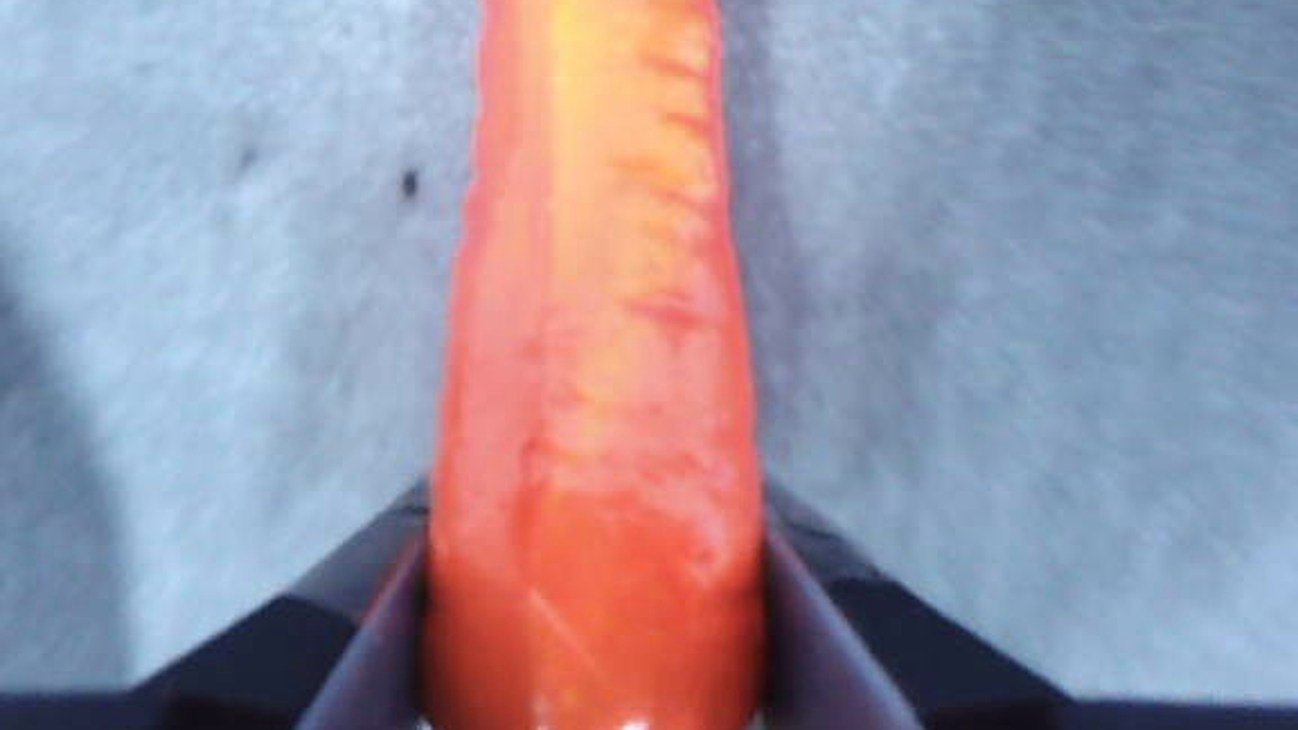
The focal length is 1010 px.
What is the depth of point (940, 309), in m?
0.141
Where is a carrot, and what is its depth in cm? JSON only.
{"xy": [593, 359], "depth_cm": 9.7}
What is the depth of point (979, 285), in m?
0.140
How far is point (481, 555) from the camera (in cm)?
9.4
